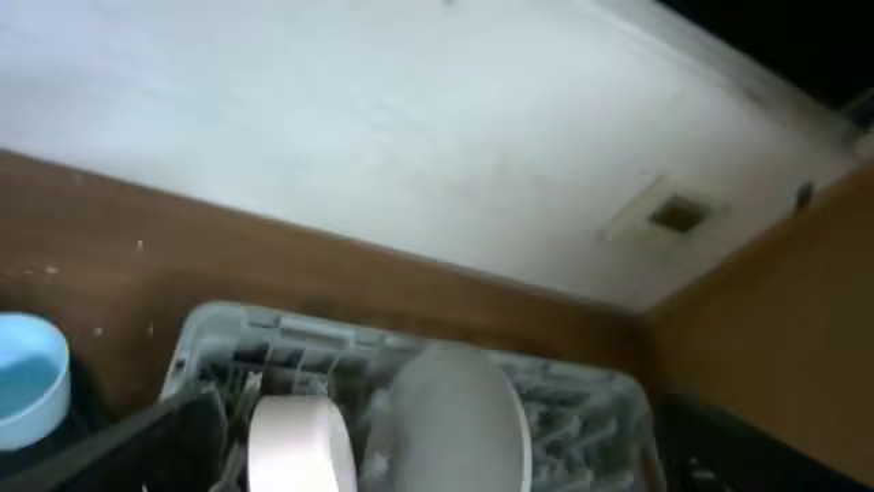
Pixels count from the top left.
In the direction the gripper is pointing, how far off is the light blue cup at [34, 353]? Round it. I'd say 19 cm.
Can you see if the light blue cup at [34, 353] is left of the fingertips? yes
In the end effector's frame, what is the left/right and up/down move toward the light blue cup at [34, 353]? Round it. Move the gripper 29 cm to the left and 14 cm down.
